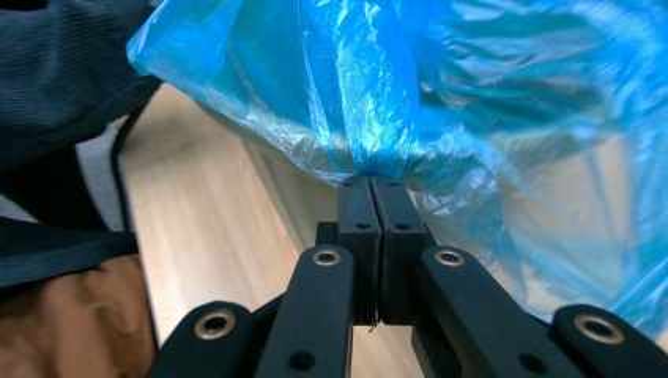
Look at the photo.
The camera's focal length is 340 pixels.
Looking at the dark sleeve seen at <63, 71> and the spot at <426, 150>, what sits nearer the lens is the spot at <426, 150>.
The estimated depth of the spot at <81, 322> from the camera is 29.7 centimeters.
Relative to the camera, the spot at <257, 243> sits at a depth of 31.4 centimeters.
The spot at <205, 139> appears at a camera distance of 41.3 centimeters.
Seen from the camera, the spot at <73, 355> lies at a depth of 27.2 centimeters.
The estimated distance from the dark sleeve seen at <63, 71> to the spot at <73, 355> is 24.1 centimeters.
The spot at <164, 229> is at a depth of 33.2 centimeters.
